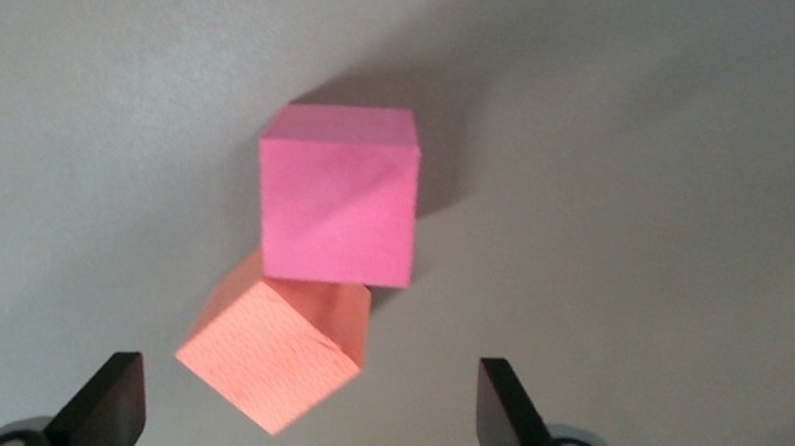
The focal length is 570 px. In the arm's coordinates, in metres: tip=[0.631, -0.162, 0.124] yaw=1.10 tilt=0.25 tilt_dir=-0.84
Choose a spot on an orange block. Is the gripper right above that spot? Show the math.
Orange block: pixel (275, 342)
Where the gripper would land: (336, 272)
Offset right in the picture: about -0.026 m
Offset up in the picture: about -0.035 m
Picture right, in the arm's axes = (cos(yaw), sin(yaw)) = (cos(1.10), sin(1.10)) = (0.454, 0.891)
Picture up, in the arm's axes = (-sin(yaw), cos(yaw)) = (-0.891, 0.454)
Move = offset right * picture right + offset up * picture up = -0.026 * (0.454, 0.891) + (-0.035) * (-0.891, 0.454) = (0.019, -0.039) m
Goal = tip + move = (0.631, -0.162) + (0.019, -0.039) = (0.650, -0.201) m
Length of the move = sqrt(0.019^2 + (-0.039)^2) = 0.043 m
Lined up (within 0.02 m)? 0.043 >= 0.02, so no
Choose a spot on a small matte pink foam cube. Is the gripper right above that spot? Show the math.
Small matte pink foam cube: pixel (340, 165)
Where the gripper would land: (336, 272)
Offset right in the picture: about 0.003 m
Offset up in the picture: about 0.045 m
Picture right, in the arm's axes = (cos(yaw), sin(yaw)) = (cos(1.10), sin(1.10)) = (0.454, 0.891)
Picture up, in the arm's axes = (-sin(yaw), cos(yaw)) = (-0.891, 0.454)
Move = offset right * picture right + offset up * picture up = 0.003 * (0.454, 0.891) + 0.045 * (-0.891, 0.454) = (-0.039, 0.023) m
Goal = tip + move = (0.631, -0.162) + (-0.039, 0.023) = (0.592, -0.139) m
Length of the move = sqrt((-0.039)^2 + 0.023^2) = 0.045 m
Lined up (within 0.02 m)? 0.045 >= 0.02, so no
